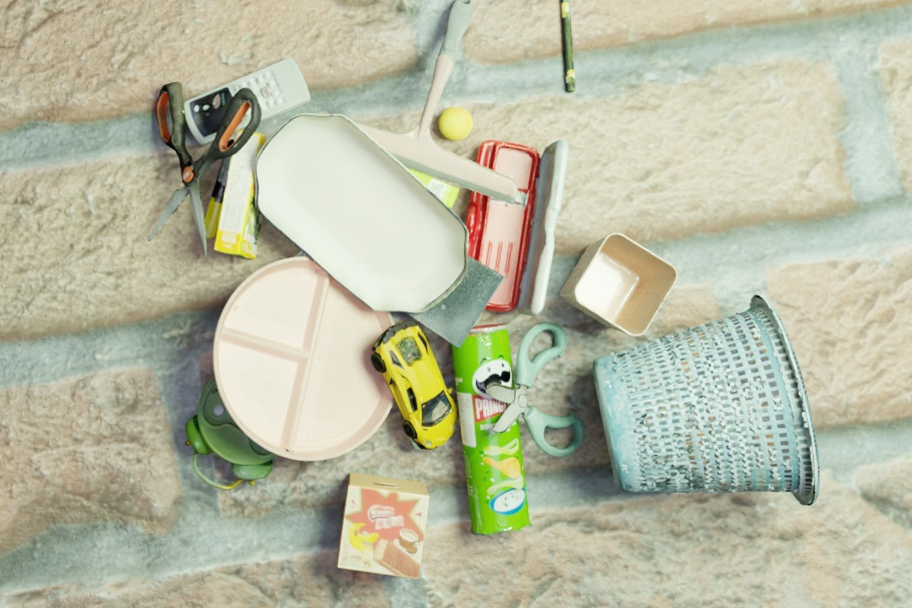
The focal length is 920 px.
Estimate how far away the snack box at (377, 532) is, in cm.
105.2
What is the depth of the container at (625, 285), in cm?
104.8
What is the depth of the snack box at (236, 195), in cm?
106.4
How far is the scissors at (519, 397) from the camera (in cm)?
105.7
